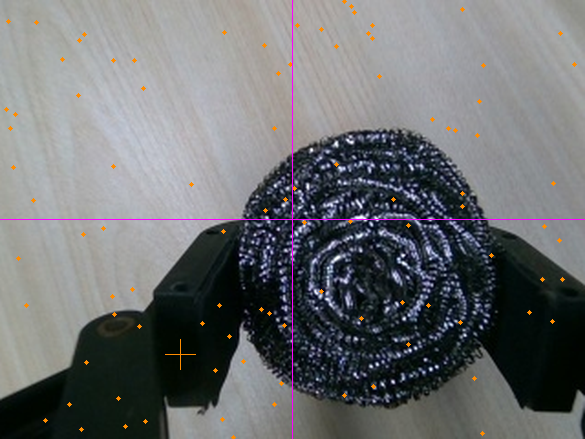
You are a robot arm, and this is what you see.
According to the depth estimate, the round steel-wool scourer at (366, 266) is 6.8cm from the camera.
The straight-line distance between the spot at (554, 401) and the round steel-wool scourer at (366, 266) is 4.0cm.
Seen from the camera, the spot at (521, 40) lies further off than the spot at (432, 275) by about 5.2cm.
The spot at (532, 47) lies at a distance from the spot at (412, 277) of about 9.8cm.
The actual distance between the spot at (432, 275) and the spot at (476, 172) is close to 6.5cm.
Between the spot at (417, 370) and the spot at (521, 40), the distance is 10.9cm.
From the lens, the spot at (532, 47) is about 11.9cm away.
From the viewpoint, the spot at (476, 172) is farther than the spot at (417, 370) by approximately 4.9cm.
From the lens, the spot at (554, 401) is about 6.6cm away.
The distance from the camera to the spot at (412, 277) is 6.8cm.
